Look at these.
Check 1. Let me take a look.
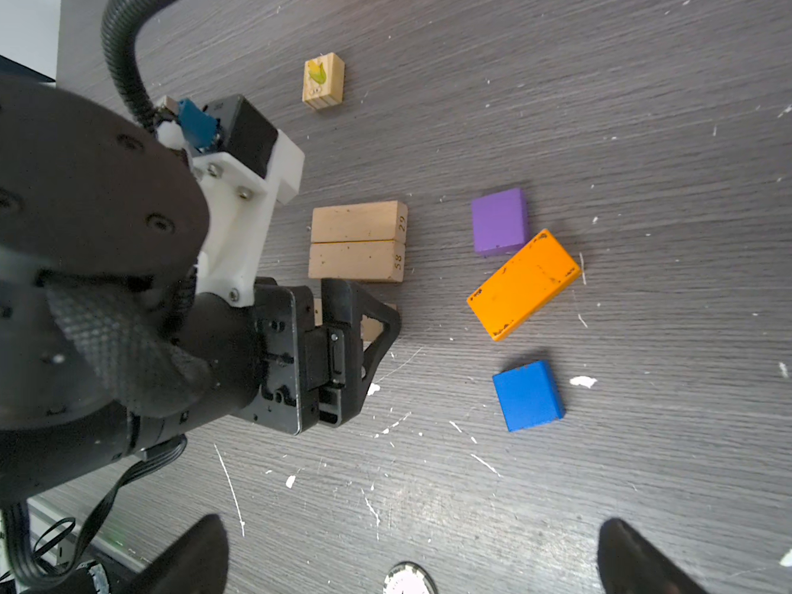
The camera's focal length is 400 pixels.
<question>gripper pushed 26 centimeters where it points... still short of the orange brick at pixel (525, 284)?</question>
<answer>Nope</answer>
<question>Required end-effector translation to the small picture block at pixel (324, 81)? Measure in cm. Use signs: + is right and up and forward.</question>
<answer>[-6.2, +9.7, +28.1]</answer>
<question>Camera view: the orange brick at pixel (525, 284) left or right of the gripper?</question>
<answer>right</answer>
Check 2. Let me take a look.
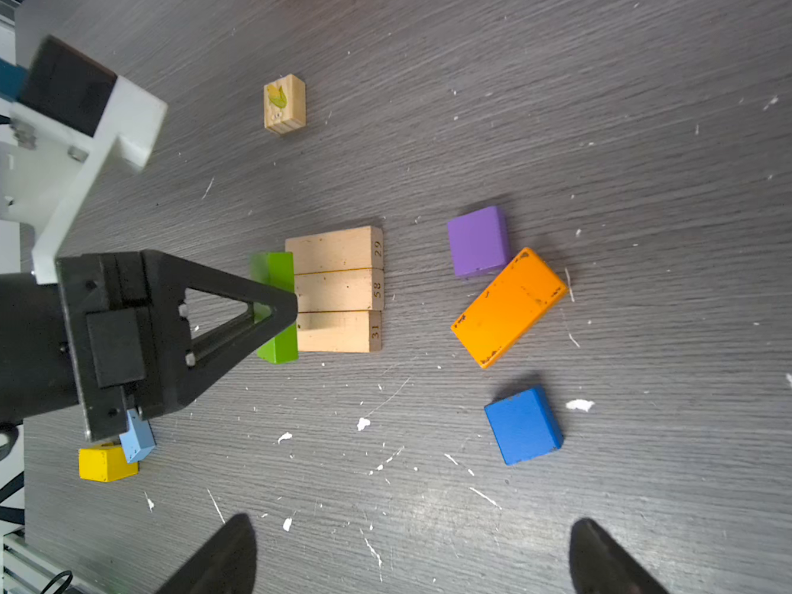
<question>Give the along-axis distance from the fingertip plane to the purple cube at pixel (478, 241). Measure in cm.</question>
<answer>14.4</answer>
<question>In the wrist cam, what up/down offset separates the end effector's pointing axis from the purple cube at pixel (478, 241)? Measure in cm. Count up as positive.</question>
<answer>+2.3</answer>
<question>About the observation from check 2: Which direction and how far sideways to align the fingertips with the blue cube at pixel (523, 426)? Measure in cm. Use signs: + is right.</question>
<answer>+5.8</answer>
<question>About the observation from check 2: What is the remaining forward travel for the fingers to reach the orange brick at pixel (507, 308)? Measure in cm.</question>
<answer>12.2</answer>
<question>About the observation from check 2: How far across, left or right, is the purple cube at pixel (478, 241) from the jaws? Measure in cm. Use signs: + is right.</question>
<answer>+3.8</answer>
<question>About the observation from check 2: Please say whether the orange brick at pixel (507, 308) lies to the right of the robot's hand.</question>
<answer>Yep</answer>
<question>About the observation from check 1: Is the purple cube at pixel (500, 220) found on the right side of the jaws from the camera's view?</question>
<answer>Yep</answer>
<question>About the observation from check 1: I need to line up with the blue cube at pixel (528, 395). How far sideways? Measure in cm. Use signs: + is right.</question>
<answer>+6.4</answer>
